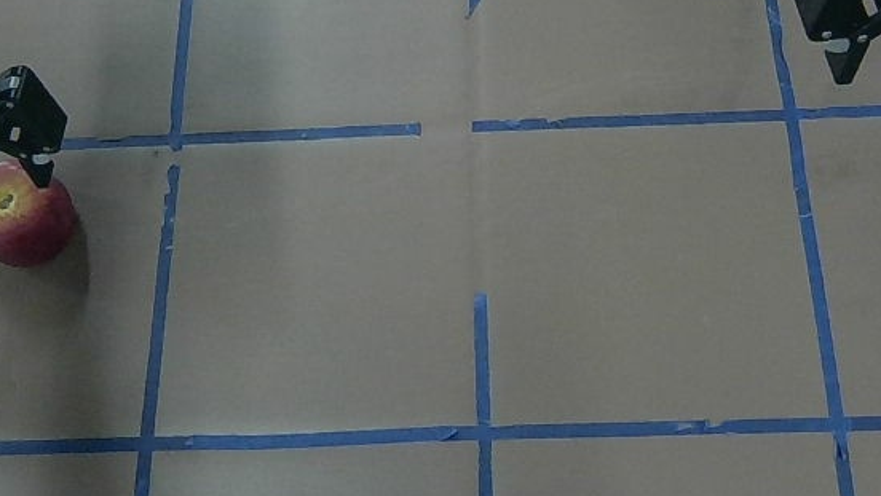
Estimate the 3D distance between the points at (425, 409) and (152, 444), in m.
0.197
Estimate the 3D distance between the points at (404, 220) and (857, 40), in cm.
42.4
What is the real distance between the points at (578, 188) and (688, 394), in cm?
17.4
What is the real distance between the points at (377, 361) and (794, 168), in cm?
35.0
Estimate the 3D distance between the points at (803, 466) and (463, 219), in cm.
29.9
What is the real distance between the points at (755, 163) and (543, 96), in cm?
17.3
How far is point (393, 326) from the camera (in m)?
0.824
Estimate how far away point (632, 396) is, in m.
0.793
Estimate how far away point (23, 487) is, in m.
0.785
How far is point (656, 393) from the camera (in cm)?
79.2
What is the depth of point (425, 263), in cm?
83.9
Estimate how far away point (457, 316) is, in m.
0.825
